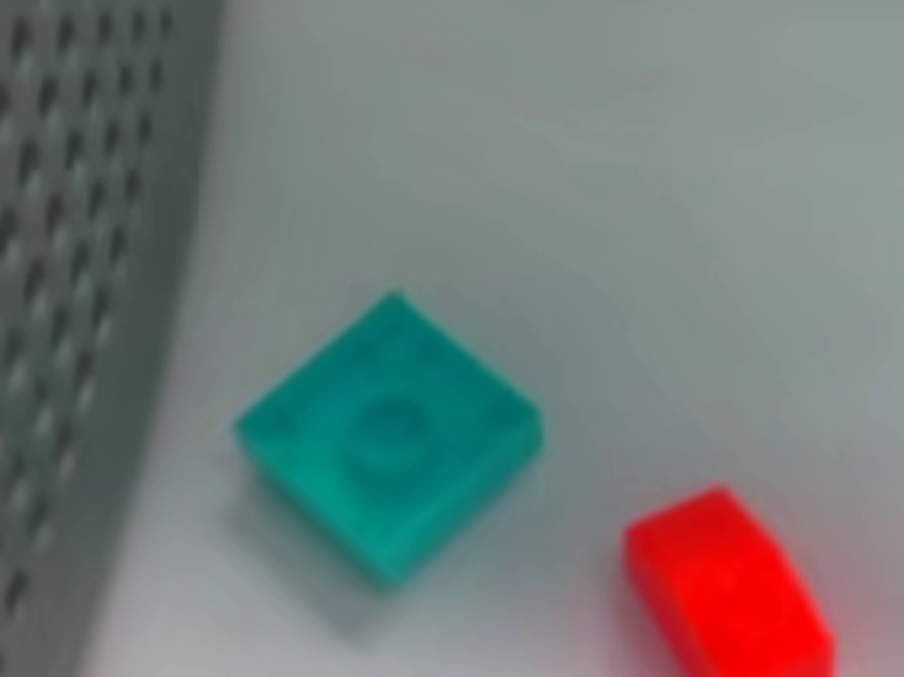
What does the teal block measure across? [cm]
Answer: About 3.4 cm
